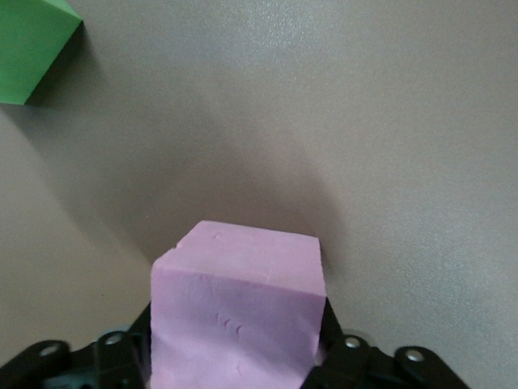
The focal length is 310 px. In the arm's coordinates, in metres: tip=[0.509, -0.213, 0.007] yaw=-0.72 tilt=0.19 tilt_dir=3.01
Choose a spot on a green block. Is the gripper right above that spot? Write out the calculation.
Green block: pixel (36, 27)
Spot straight below the gripper: (241, 316)
Offset right in the picture ≈ -0.090 m
Offset up in the picture ≈ 0.144 m
Picture right, in the arm's axes = (cos(yaw), sin(yaw)) = (cos(-0.72), sin(-0.72)) = (0.752, -0.659)
Picture up, in the arm's axes = (-sin(yaw), cos(yaw)) = (0.659, 0.752)
Move = offset right × picture right + offset up × picture up = -0.090 × (0.752, -0.659) + 0.144 × (0.659, 0.752) = (0.027, 0.168) m
Goal = tip + move = (0.509, -0.213) + (0.027, 0.168) = (0.536, -0.045) m
Length of the move = √(0.027² + 0.168²) = 0.170 m
Lined up (within 0.02 m)? 0.170 ≥ 0.02, so no
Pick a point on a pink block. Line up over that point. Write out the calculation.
Pink block: pixel (238, 292)
Spot straight below the gripper: (241, 316)
Offset right in the picture ≈ 0.010 m
Offset up in the picture ≈ 0.038 m
Picture right, in the arm's axes = (cos(yaw), sin(yaw)) = (cos(-0.72), sin(-0.72)) = (0.752, -0.659)
Picture up, in the arm's axes = (-sin(yaw), cos(yaw)) = (0.659, 0.752)
Move = offset right × picture right + offset up × picture up = 0.010 × (0.752, -0.659) + 0.038 × (0.659, 0.752) = (0.033, 0.022) m
Goal = tip + move = (0.509, -0.213) + (0.033, 0.022) = (0.542, -0.191) m
Length of the move = √(0.033² + 0.022²) = 0.040 m
Lined up before the move (within 0.02 m)? 0.040 ≥ 0.02, so no
